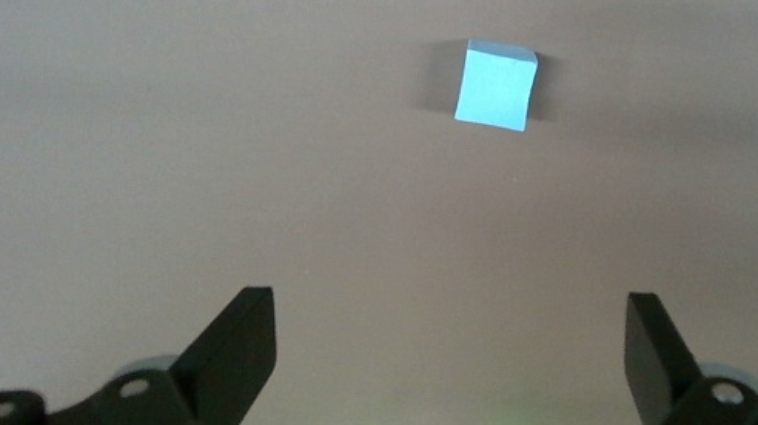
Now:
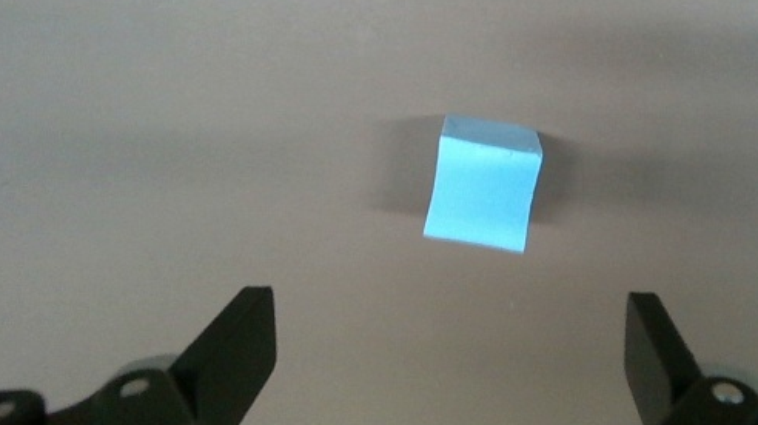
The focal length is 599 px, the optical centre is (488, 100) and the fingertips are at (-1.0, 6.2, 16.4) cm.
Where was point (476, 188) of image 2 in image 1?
[490, 87]
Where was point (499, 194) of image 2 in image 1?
[507, 91]
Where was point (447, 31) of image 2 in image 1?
out of view
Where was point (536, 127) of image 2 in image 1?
[535, 48]
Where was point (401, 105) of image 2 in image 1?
[436, 31]
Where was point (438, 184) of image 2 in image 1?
[464, 85]
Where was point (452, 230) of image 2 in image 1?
[473, 116]
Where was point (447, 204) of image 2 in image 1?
[470, 98]
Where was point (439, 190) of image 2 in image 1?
[465, 89]
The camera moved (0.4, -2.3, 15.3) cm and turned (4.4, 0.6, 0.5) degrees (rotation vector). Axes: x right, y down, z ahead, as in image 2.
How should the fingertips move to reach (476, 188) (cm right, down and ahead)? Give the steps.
Same point in image 1: (490, 87)
Lens distortion: small
With the camera's turn undone = (490, 87) rotated by (-4.4, -0.6, -0.5) degrees = (484, 133)
Parallax in y = 133 - 188 = -55 px
Pixels from centre = 133 - 100 = 33 px
Depth = (focal length · move down - pixels from centre · move ahead) / parallax = (599 · (-2.3) - 33 · 15.3) / (-55) = (-1377.7 - 504.9) / (-55) = -1882.6 / (-55) = 34.2 cm
Right of the camera = (x - centre x) · depth / focal length = (476 - 488) · 34.2 / 599 = -0.7 cm
Down from the camera = (y - centre y) · depth / focal length = (188 - 100) · 34.2 / 599 = 5.0 cm
Offset = (right, down, depth) - fingertips = (-0.7, 5.0, 34.2) - (-1.0, 6.2, 16.4) = (0.3, -1.2, 17.8) cm
Between the fingers? no
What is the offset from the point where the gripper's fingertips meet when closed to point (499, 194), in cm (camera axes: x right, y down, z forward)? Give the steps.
Same point in image 1: (507, 91)
Lens distortion: small
With the camera's turn undone = (507, 91) rotated by (-4.4, -0.6, -0.5) degrees = (501, 137)
Parallax in y = 137 - 194 = -57 px
Pixels from centre = 137 - 100 = 37 px
Depth = (focal length · move down - pixels from centre · move ahead) / parallax = (599 · (-2.3) - 37 · 15.3) / (-57) = (-1377.7 - 566.1) / (-57) = -1943.8 / (-57) = 34.1 cm
Right of the camera = (x - centre x) · depth / focal length = (499 - 488) · 34.1 / 599 = 0.6 cm
Down from the camera = (y - centre y) · depth / focal length = (194 - 100) · 34.1 / 599 = 5.4 cm
Offset = (right, down, depth) - fingertips = (0.6, 5.4, 34.1) - (-1.0, 6.2, 16.4) = (1.6, -0.8, 17.7) cm
Between the fingers? no
